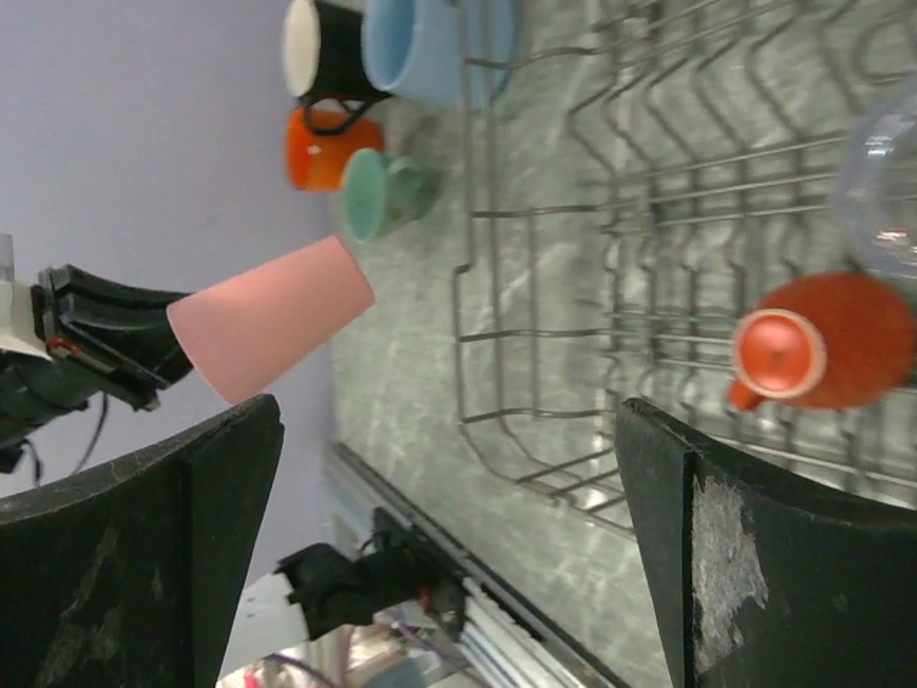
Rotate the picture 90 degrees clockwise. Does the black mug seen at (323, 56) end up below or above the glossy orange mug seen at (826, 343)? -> above
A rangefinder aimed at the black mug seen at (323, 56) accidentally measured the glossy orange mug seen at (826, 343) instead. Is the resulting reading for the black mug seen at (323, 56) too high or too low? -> too low
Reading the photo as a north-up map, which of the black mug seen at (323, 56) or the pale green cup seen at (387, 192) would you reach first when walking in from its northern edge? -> the black mug
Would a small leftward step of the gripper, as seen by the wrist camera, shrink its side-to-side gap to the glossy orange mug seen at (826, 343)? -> no
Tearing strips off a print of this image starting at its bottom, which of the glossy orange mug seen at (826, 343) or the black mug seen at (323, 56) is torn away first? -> the glossy orange mug
